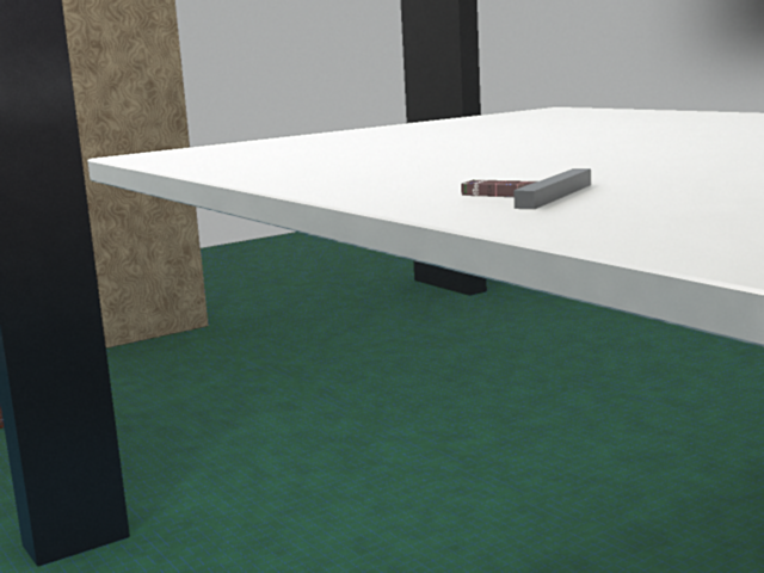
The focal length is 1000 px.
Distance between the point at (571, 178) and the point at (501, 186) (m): 0.059
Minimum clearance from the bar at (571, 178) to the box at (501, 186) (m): 0.007
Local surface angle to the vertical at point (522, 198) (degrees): 0
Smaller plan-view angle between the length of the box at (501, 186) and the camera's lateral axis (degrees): 32
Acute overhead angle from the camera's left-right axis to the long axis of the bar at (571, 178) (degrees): 59
